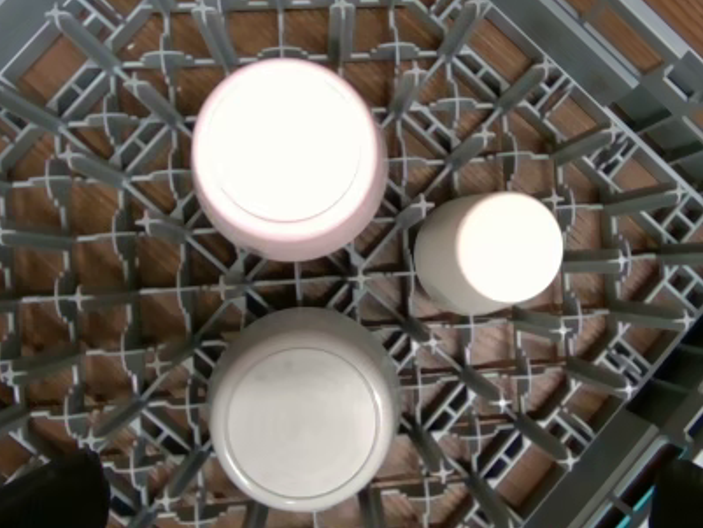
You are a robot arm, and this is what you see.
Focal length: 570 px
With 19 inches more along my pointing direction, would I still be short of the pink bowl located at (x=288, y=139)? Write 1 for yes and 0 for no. 0
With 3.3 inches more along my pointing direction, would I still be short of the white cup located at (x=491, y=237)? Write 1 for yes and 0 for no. 1
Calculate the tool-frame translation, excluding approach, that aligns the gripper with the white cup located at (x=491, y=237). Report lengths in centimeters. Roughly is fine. right by 6; down by 4
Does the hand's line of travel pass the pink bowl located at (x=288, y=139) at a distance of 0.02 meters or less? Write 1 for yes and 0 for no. 0
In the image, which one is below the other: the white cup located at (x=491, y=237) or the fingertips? the fingertips
